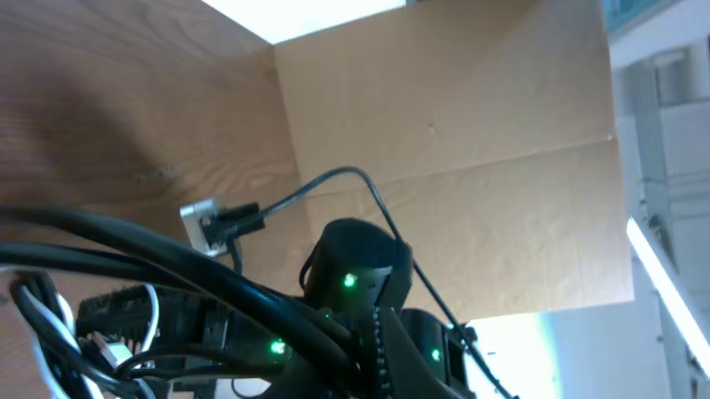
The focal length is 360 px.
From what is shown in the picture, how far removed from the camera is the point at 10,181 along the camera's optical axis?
0.312m

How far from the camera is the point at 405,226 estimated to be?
938mm

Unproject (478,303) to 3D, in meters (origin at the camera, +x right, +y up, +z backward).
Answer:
(0.312, -0.266, -0.927)

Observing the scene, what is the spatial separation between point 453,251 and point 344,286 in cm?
74.1

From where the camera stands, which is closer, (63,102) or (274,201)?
(63,102)

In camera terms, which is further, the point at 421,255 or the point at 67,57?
the point at 421,255

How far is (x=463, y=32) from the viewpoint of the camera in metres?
0.835

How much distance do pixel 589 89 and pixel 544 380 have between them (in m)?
2.828

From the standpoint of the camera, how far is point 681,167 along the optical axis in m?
2.529

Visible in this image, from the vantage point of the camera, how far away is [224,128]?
2.152 feet

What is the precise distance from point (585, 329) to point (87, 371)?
3288 mm

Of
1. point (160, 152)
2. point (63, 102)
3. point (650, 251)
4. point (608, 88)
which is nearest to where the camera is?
point (63, 102)

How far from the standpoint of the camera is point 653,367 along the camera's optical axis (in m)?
2.679

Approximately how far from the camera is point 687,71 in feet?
8.278

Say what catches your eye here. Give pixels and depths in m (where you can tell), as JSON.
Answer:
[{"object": "cardboard wall", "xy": [445, 132], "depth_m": 0.879}, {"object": "white cable", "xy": [43, 362]}]

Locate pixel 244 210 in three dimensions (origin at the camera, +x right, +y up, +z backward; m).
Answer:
(-0.080, -0.007, -0.254)

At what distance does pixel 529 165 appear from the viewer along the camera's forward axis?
0.859m

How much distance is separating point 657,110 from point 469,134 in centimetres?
262.9
